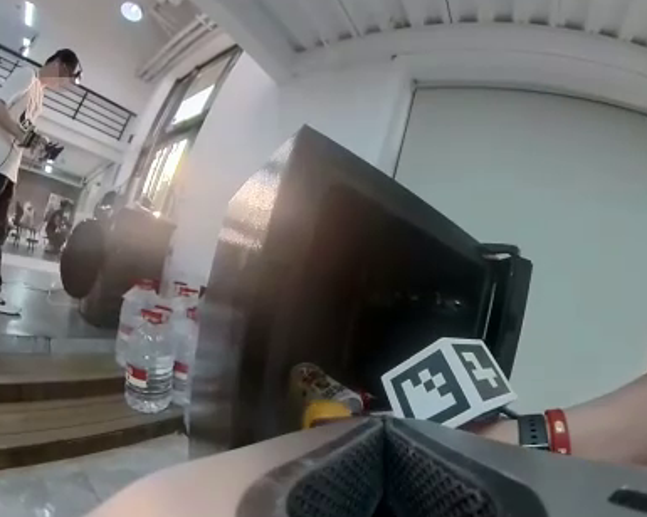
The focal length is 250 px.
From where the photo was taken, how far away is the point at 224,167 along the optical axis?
262.4 cm

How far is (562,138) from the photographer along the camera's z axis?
1.181 meters

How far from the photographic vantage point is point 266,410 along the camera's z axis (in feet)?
0.628

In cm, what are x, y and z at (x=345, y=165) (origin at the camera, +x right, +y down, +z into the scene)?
(1.8, -8.5, 23.0)

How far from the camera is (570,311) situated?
97.7cm

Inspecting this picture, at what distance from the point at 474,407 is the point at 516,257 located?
0.331 metres

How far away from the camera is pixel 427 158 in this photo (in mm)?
1675

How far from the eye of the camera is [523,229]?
1.227m

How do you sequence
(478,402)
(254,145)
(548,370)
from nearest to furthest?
1. (478,402)
2. (548,370)
3. (254,145)

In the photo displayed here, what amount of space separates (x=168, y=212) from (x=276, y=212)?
3.569 metres

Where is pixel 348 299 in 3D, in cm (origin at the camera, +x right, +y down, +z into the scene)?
(5.9, 9.9, 61.1)

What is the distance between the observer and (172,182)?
413.7cm

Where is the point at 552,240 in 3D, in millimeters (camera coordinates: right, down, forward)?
(1305, -149, 1118)

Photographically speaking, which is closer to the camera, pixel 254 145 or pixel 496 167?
pixel 496 167

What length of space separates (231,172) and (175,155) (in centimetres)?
281.0

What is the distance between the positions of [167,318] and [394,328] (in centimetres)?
136.4

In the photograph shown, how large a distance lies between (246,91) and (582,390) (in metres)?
4.117

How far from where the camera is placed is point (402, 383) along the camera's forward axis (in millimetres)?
178

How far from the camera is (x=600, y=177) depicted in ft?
3.279

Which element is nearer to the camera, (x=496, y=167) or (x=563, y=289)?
(x=563, y=289)

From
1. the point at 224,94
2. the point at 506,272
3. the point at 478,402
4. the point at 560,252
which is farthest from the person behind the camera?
the point at 224,94

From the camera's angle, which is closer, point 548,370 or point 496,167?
point 548,370

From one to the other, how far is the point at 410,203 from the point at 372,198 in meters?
0.057
